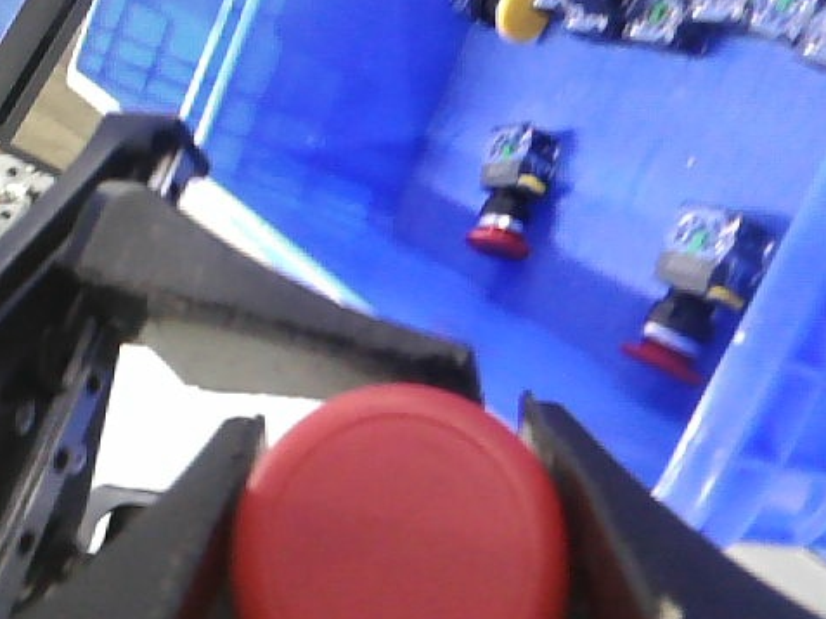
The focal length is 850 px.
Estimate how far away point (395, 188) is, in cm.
63.2
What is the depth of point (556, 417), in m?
0.108
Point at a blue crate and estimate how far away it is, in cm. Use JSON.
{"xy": [342, 99], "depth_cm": 59.3}
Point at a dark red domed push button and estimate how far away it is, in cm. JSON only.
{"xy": [400, 536], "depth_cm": 9.6}
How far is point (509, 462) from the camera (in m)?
0.099
